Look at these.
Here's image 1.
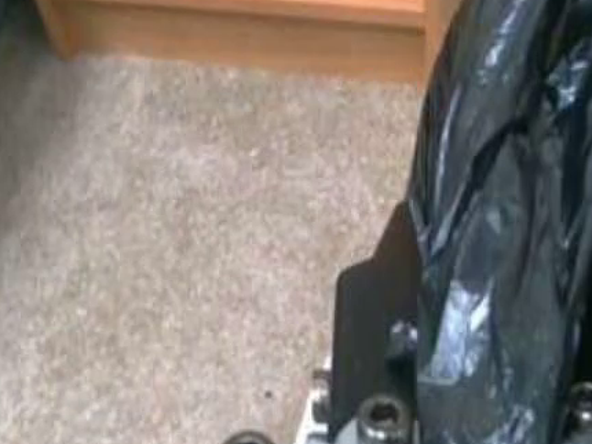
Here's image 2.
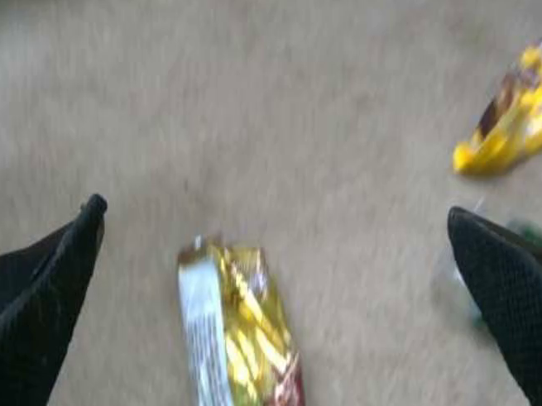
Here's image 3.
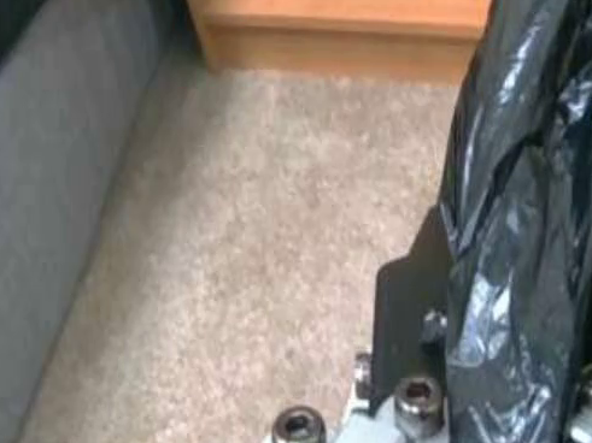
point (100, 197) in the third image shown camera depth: 669 mm
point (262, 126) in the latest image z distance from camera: 709 mm
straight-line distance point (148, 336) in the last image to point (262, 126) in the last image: 237 mm
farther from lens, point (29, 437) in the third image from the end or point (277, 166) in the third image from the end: point (277, 166) in the third image from the end
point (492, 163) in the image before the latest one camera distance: 361 mm
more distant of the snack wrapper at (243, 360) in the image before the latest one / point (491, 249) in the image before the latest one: the snack wrapper at (243, 360) in the image before the latest one
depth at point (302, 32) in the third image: 712 mm
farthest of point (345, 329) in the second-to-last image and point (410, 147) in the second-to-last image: point (410, 147) in the second-to-last image
